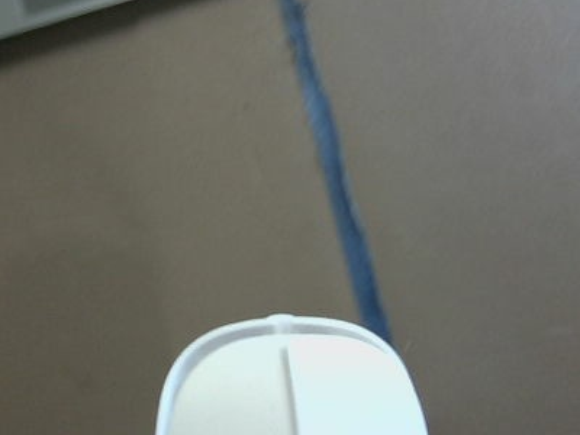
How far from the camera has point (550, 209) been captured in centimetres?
26.8

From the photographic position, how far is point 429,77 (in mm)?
264

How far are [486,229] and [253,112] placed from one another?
0.099m

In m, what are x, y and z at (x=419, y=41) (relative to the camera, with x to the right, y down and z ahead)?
(0.050, -0.068, 0.265)

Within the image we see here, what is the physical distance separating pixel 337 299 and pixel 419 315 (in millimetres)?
32

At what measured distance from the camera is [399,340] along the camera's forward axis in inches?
9.96

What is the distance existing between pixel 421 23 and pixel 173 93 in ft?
0.330

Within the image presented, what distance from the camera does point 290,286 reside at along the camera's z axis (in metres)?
0.248

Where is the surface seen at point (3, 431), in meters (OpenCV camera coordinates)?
(-0.098, 0.073, 0.226)

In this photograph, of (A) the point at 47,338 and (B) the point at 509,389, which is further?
(B) the point at 509,389

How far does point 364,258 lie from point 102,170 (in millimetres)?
101

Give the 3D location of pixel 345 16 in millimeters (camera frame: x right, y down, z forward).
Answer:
(21, -77, 260)

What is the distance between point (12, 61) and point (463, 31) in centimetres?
17.1

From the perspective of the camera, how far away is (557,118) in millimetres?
272

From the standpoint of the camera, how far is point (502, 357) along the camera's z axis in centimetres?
26.0

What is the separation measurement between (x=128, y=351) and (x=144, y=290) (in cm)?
2.2

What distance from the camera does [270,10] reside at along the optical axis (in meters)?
0.255

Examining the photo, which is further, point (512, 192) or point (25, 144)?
point (512, 192)

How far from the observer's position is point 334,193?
0.253m

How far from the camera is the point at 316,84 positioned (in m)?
0.255
